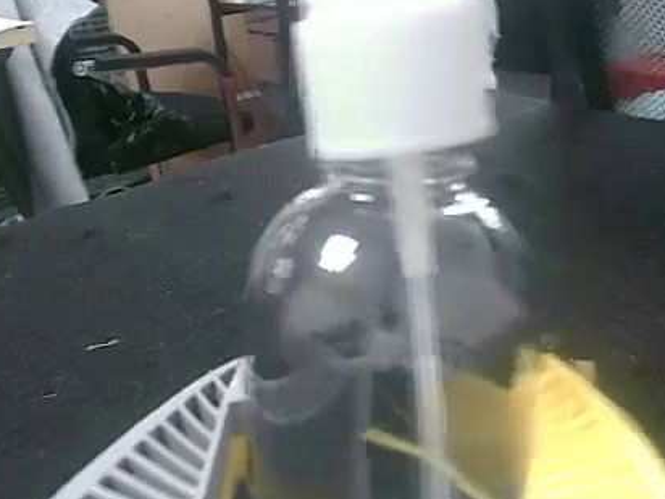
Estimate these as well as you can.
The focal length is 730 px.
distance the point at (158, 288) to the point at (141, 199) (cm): 10.7
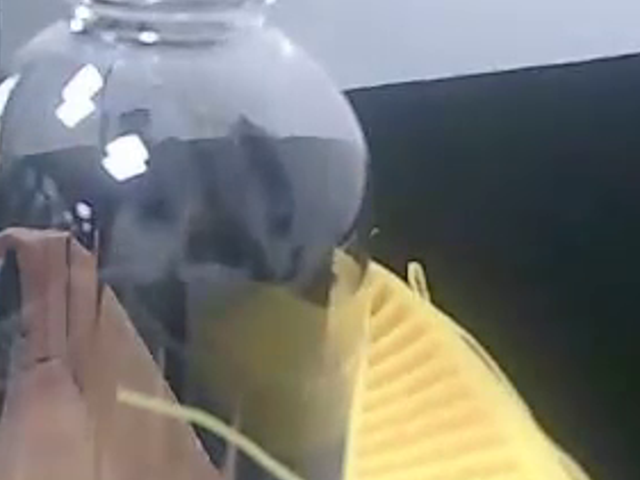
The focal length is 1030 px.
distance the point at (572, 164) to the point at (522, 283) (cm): 13.8
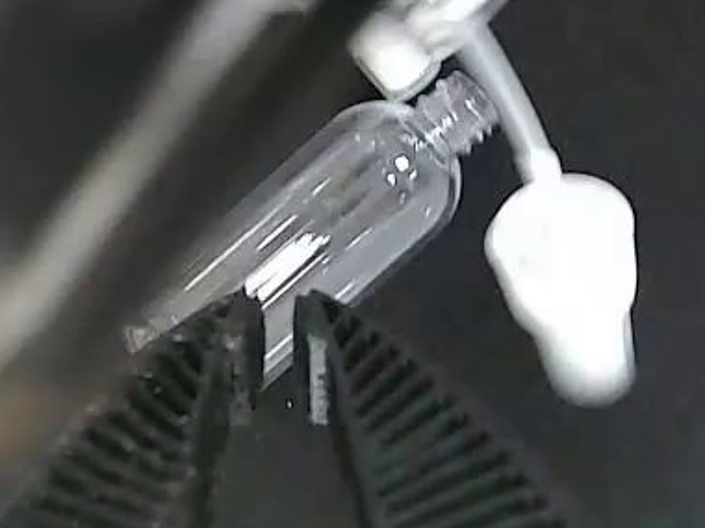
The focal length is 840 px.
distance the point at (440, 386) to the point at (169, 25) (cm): 14.5
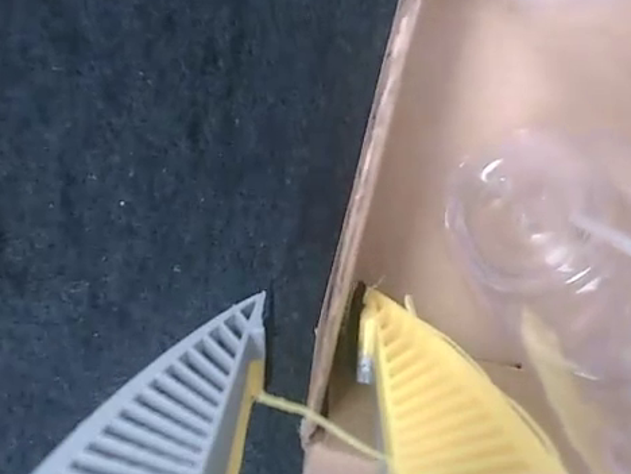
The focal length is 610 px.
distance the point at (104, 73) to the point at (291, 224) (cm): 5.2
